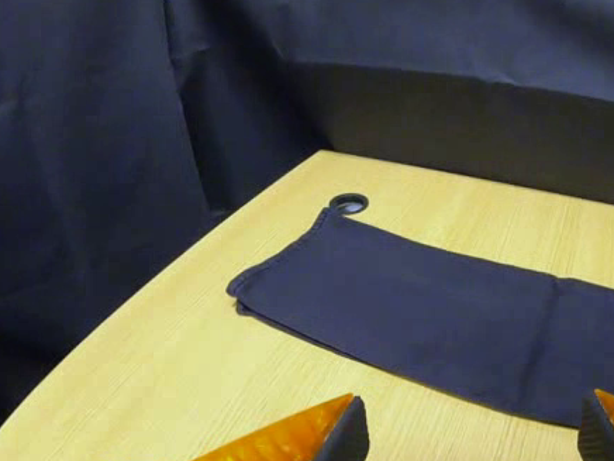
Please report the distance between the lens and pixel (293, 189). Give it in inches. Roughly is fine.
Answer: roughly 27 inches
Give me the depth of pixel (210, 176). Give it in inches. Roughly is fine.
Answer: roughly 34 inches
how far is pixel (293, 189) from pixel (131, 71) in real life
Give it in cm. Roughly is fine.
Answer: roughly 38 centimetres
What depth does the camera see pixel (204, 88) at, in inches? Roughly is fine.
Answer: roughly 30 inches
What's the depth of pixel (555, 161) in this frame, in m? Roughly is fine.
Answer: roughly 0.53 metres
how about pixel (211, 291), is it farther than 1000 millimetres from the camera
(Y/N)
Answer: N
